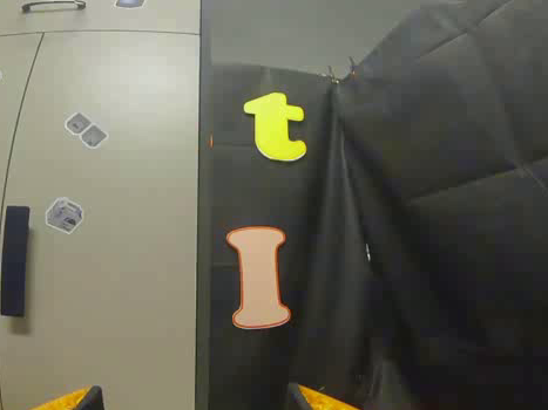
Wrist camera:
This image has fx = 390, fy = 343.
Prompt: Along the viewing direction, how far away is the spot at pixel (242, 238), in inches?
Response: 42.9 in

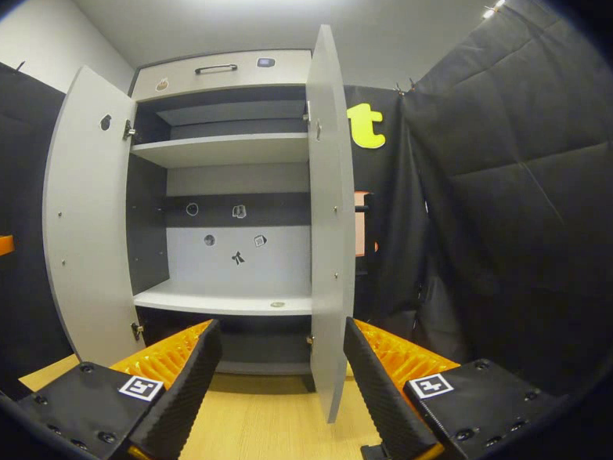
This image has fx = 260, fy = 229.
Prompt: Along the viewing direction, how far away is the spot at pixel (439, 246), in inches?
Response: 39.9 in

